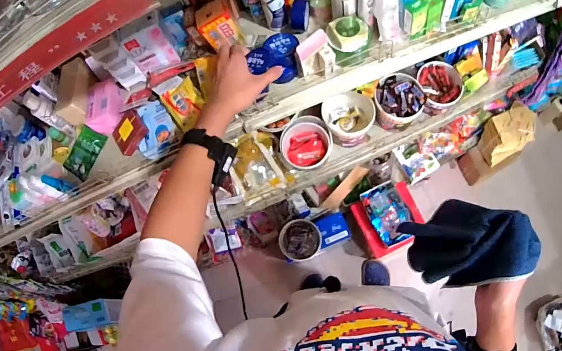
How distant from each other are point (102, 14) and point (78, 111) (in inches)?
16.71

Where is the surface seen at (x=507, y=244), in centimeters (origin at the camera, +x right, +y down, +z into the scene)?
(27.7, 9.6, 35.3)

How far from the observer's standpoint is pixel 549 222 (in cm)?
142.1

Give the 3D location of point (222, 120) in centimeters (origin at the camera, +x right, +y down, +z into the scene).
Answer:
(-8.8, -8.1, 50.0)

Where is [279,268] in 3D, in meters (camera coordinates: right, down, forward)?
(-0.012, 0.435, 1.563)

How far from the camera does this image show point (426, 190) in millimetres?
1567

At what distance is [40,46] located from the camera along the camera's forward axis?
289 mm

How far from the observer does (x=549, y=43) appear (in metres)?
0.96

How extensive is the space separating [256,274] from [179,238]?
105.2cm

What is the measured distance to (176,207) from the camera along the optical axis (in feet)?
1.48

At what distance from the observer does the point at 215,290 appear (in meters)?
1.47

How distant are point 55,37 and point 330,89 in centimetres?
52.0

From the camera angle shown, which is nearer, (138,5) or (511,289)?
(138,5)

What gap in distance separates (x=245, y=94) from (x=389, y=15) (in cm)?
30.0

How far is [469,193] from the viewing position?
153.6 centimetres

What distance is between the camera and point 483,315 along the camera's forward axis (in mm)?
367

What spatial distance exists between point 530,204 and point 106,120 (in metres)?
1.90

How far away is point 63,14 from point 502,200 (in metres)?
1.89

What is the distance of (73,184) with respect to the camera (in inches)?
25.77
